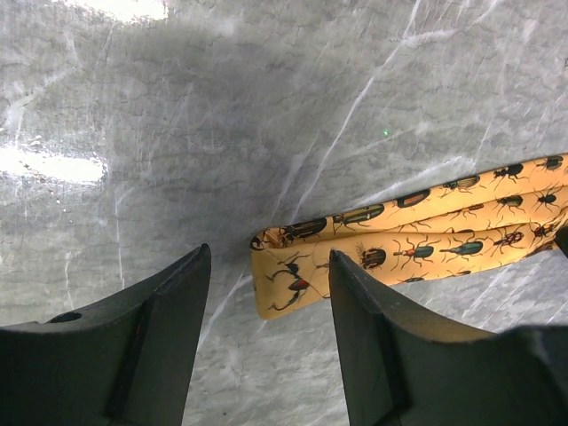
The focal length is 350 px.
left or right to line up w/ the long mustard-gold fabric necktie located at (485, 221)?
right
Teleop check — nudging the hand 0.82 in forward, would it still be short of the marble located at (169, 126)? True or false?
true
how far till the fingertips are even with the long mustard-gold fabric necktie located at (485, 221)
5.8 cm
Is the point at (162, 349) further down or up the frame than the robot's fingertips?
down
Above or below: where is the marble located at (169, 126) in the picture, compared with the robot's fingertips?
above
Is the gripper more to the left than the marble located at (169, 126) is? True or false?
false
